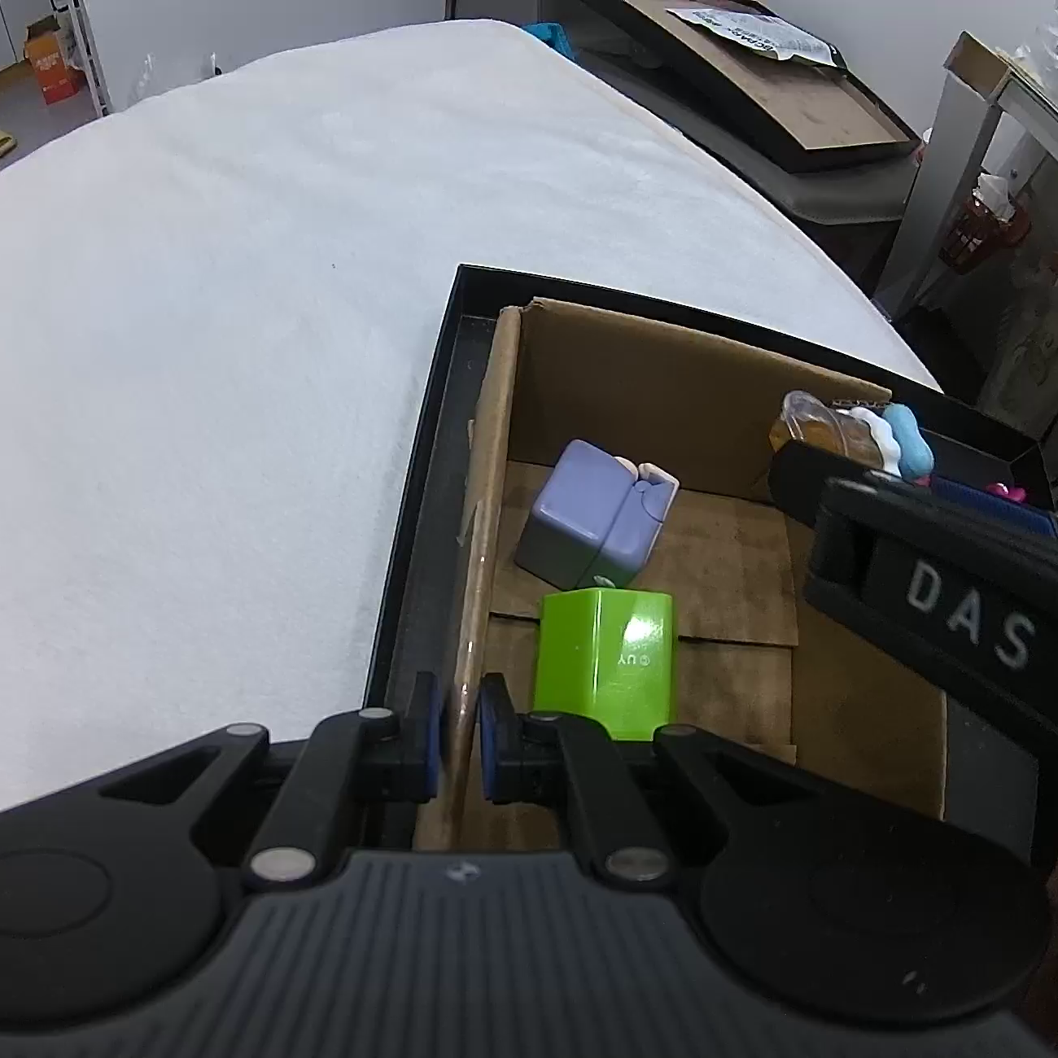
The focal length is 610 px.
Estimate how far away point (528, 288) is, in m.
0.27
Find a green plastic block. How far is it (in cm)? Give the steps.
Pixel: (605, 655)
Opposite edges: (537, 658), (672, 669)
Span in the image = √((672 - 537)² + (669 - 658)²) = 135 px
Physical span ≈ 4.3 cm
Distance = focal length · physical span / span in the image = 610 · 4.3 / 135 = 19.4 cm
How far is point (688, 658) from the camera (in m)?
0.23
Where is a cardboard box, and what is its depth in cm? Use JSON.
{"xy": [768, 674], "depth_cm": 22.4}
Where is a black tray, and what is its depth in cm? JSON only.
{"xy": [420, 592], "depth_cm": 23.1}
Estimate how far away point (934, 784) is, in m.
0.13
